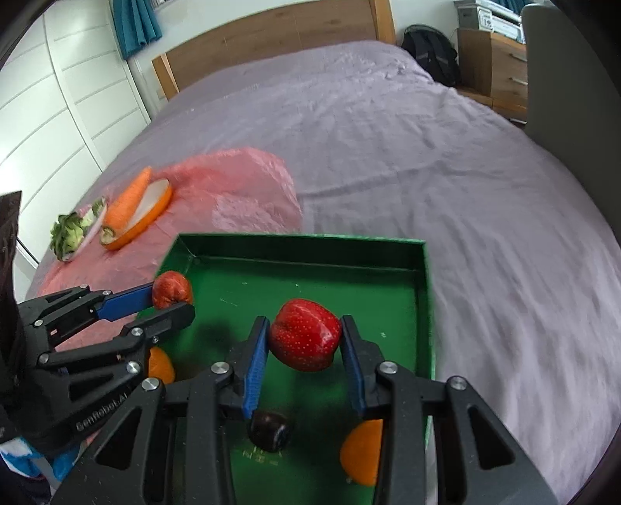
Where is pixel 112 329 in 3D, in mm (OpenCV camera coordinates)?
(-207, 74, 190)

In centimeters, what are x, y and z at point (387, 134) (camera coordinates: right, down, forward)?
(13.4, -20.0, 32.6)

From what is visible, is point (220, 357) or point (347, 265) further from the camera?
point (347, 265)

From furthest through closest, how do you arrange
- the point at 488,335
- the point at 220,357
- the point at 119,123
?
the point at 119,123 > the point at 220,357 > the point at 488,335

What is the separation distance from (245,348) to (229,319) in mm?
97

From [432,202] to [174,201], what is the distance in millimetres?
357

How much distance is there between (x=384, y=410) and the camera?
64 mm

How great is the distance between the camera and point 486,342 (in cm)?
12.1

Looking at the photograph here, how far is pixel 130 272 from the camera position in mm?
236

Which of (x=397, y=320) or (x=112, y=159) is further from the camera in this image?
(x=112, y=159)

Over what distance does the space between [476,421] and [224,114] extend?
0.81 m

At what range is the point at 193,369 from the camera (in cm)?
15.9

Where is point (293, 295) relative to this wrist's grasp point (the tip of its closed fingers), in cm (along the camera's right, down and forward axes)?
(-0.9, -1.0, 5.6)

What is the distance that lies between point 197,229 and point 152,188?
0.24m

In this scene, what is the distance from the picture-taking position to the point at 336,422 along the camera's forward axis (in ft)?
0.40

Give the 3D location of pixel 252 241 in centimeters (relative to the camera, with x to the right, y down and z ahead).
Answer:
(-4.2, -1.6, 19.6)

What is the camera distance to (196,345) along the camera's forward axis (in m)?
0.17

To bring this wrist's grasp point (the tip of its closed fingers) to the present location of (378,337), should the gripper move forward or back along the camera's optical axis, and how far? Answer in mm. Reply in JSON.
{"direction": "forward", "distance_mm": 22}

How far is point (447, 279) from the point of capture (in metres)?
0.16

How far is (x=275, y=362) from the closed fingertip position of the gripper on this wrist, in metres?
0.05

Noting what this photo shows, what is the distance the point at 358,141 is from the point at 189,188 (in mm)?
268

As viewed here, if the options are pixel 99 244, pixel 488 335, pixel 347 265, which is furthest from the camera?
pixel 99 244

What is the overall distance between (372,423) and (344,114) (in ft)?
1.63

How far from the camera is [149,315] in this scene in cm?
12.0

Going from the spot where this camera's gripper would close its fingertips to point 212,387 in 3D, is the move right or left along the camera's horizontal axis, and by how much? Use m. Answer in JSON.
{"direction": "left", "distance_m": 0.031}

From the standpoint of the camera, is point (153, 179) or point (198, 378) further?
point (153, 179)

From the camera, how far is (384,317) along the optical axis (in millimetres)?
159
